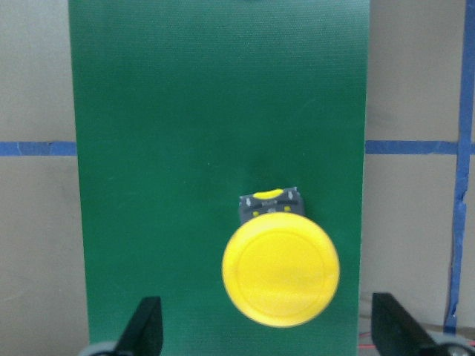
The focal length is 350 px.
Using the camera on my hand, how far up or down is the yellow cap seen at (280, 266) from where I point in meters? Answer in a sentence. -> In the eye-in-hand camera, the up/down gap between the gripper's aim and the yellow cap seen at (280, 266) is 0.024 m up.
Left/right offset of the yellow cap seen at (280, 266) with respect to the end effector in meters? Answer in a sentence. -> Measured sideways from the fingers, the position of the yellow cap seen at (280, 266) is 0.005 m right.
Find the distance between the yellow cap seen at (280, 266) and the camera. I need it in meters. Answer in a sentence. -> Looking through the camera, the yellow cap seen at (280, 266) is about 0.140 m away.
